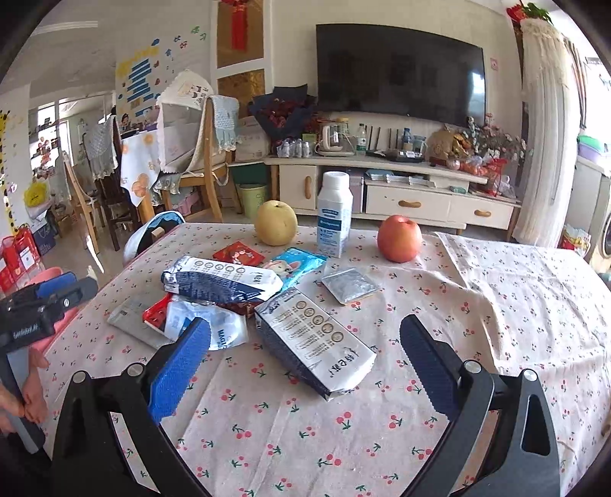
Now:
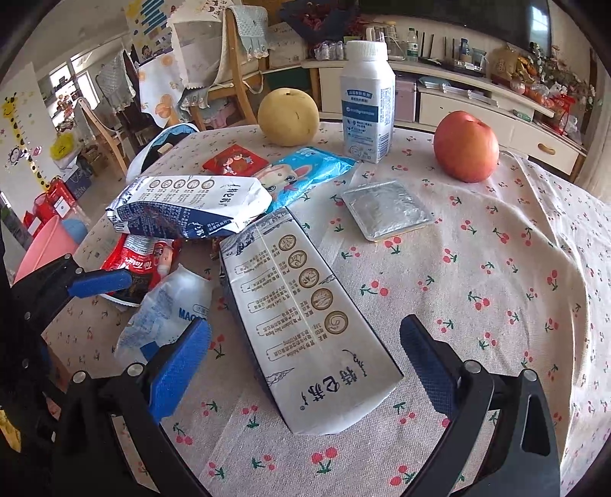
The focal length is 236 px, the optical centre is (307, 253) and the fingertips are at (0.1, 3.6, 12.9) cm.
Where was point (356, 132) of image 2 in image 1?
[326, 237]
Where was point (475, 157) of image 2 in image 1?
[404, 246]
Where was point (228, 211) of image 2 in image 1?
[262, 287]
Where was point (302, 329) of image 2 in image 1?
[321, 342]
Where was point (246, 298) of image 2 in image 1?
[285, 333]
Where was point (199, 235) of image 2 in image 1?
[240, 300]
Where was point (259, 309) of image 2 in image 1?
[294, 338]
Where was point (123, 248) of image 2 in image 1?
[167, 304]
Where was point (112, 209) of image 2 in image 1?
[170, 272]
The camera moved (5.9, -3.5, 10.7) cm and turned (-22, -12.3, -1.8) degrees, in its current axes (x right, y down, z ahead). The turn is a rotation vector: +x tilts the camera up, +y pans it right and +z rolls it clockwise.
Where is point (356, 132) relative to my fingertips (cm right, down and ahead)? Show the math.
Match in image 1: (326, 237)
Lens distortion: too large to triangulate
Estimated depth ≈ 22.0 cm
Right of the camera ≈ 5.2 cm
Down from the camera ≈ -12.6 cm
From the fingertips = (right, down, depth) - fingertips = (5.2, -12.6, 22.0) - (0.1, 3.6, 12.9) = (5.1, -16.2, 9.1) cm
If I closed now, would that point be between the fingertips? no
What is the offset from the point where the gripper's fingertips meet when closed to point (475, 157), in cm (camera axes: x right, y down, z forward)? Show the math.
Match in image 1: (404, 246)
Lens distortion: too large to triangulate
Estimated depth ≈ 17.2 cm
Right of the camera ≈ 16.4 cm
Down from the camera ≈ -9.3 cm
From the fingertips = (right, down, depth) - fingertips = (16.4, -9.3, 17.2) - (0.1, 3.6, 12.9) = (16.3, -12.9, 4.3) cm
If I closed now, would that point be between the fingertips? no
